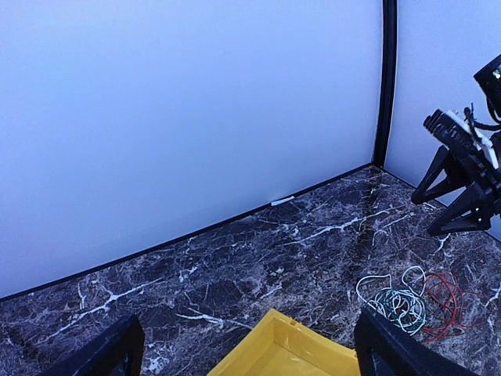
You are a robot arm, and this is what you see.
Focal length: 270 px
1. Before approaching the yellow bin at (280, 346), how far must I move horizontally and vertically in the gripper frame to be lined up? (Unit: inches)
1.9 inches right, 9.9 inches down.
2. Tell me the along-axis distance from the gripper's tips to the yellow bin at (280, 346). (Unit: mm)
About 153 millimetres.
